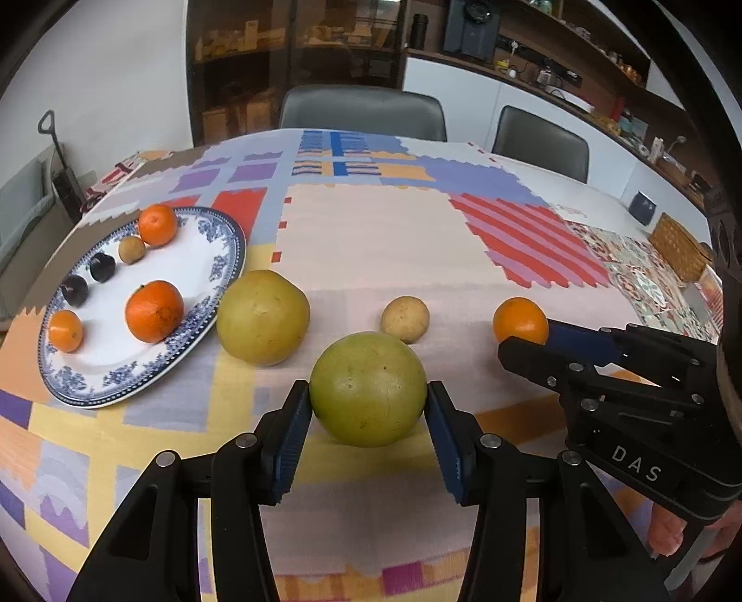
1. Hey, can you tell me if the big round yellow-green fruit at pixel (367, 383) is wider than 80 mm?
no
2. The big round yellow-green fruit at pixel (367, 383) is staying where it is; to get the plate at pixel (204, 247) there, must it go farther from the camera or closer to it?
closer
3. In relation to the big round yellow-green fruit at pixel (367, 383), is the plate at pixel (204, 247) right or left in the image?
left
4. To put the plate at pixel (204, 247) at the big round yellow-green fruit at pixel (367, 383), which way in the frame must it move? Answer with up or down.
down
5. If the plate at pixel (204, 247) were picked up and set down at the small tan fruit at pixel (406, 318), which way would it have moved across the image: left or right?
right
